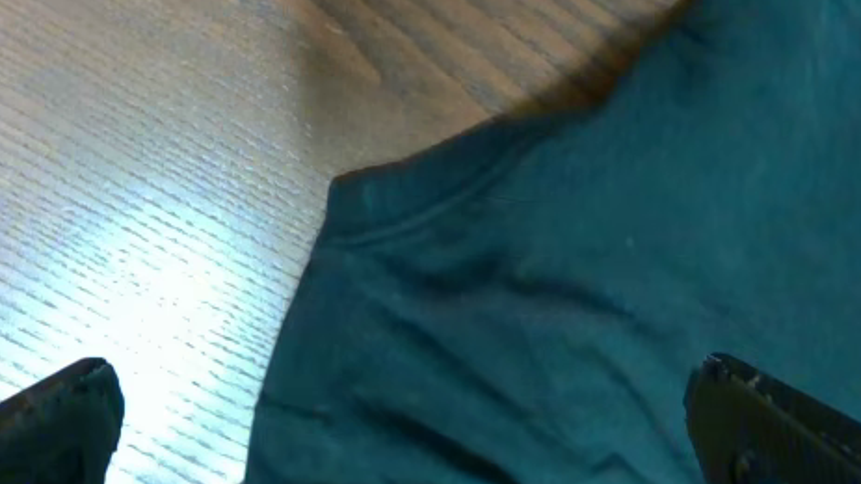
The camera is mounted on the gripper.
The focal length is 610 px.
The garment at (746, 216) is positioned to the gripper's right.
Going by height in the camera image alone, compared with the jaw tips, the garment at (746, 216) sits higher.
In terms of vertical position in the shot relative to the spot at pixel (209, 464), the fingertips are further up.
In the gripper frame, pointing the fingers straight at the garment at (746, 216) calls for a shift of 0.145 meters right and 0.056 meters down.
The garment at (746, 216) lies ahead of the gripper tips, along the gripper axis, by 0.151 meters.
